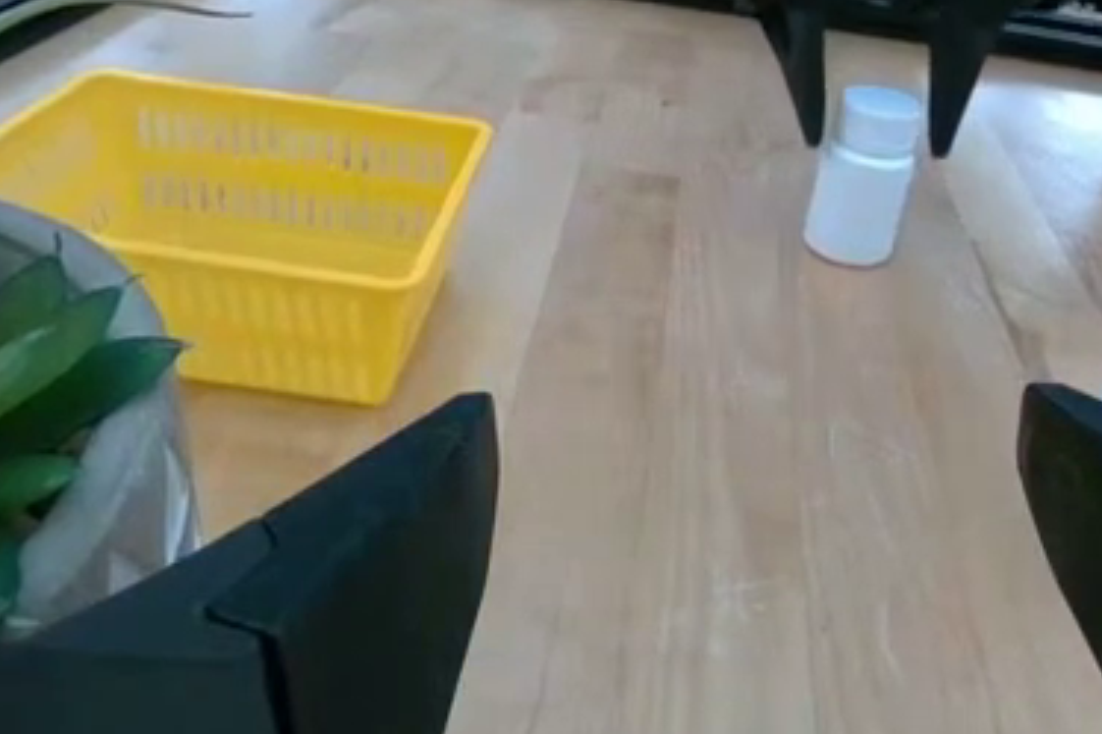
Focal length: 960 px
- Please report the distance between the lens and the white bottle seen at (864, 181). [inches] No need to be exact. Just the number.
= 16
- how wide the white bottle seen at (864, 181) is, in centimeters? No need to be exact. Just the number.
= 4
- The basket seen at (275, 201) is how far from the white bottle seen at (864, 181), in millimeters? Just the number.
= 235
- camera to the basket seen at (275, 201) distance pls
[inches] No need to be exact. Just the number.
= 14
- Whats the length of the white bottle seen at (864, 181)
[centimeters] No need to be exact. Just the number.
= 8
